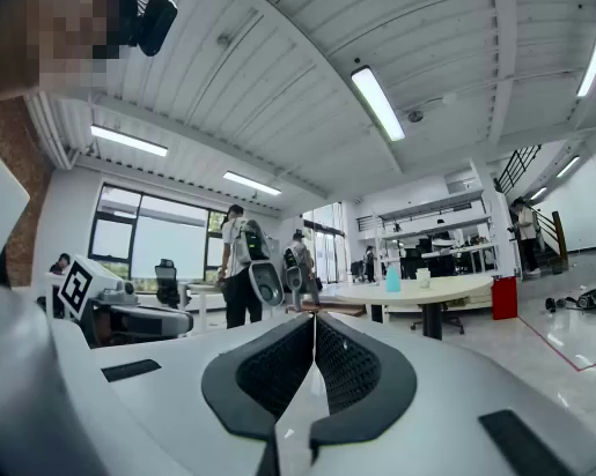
> I'm trying to tell which is farther from the camera, the point at x=388, y=81 or the point at x=304, y=108.
The point at x=304, y=108.
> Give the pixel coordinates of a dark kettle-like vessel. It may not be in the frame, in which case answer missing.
missing
> Locate the blue vessel and estimate the distance from the camera (feet). It may not be in the frame, in which case answer missing.
x=395, y=280, 3 feet
> Could you estimate how far the point at x=443, y=98 is from the camera?
4 feet.
